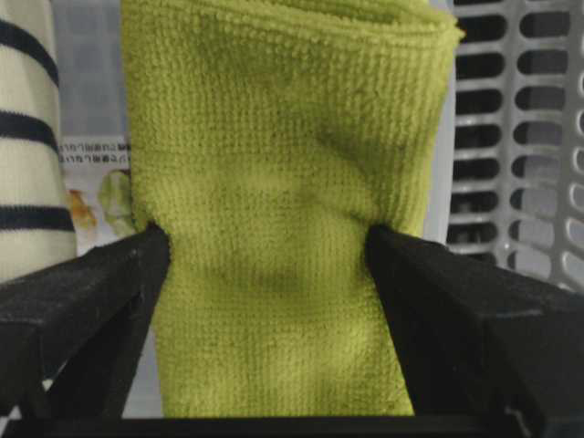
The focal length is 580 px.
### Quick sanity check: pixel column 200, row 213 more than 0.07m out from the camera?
Yes.

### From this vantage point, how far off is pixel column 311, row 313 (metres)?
0.162m.

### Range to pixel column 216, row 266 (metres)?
0.160m.

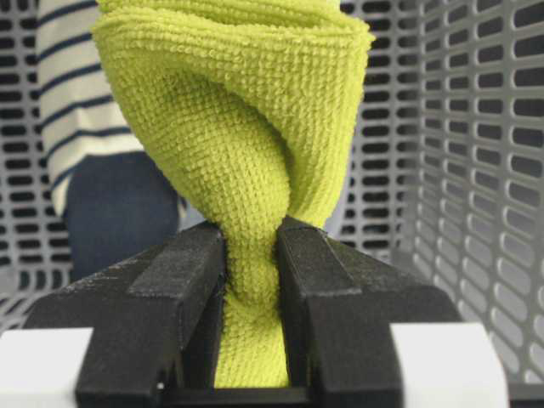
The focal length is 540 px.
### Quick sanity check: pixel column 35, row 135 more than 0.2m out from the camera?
Yes.

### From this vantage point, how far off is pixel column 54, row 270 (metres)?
0.470m.

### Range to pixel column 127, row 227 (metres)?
0.343m.

